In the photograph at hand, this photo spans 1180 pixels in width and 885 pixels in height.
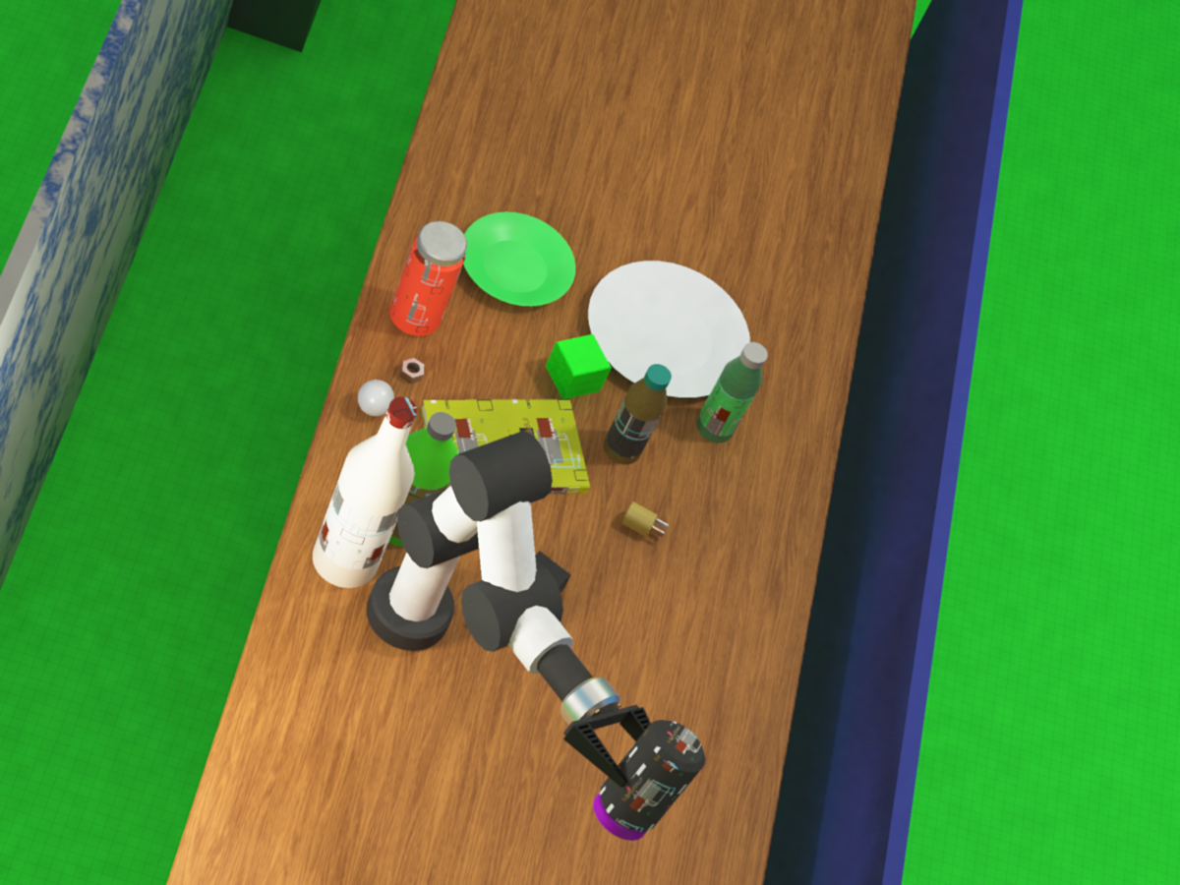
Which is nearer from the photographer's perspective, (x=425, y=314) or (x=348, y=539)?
(x=348, y=539)

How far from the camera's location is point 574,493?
324.8 centimetres

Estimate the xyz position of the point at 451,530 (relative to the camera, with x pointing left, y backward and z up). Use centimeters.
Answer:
(14.5, -288.1, -9.3)

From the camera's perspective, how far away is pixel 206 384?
13.338ft

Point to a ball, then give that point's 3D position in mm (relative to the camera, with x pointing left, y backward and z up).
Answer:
(375,397), at (251, -3200, 52)

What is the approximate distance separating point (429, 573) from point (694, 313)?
653 mm

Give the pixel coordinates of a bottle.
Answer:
(367, 501)

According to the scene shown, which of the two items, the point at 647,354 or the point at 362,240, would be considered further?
the point at 362,240

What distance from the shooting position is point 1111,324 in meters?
4.653

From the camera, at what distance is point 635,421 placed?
3.224 meters

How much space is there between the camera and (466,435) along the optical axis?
10.616 ft

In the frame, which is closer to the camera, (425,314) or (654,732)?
(654,732)

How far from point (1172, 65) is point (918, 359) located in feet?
6.195

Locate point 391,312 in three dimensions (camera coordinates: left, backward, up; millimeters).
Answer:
(240, -3310, 158)

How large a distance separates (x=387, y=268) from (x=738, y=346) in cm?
44.9

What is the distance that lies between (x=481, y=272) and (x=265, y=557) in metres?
0.731

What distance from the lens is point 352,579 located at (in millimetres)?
3073

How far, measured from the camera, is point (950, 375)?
10.548 feet

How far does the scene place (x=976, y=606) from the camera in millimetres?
4229
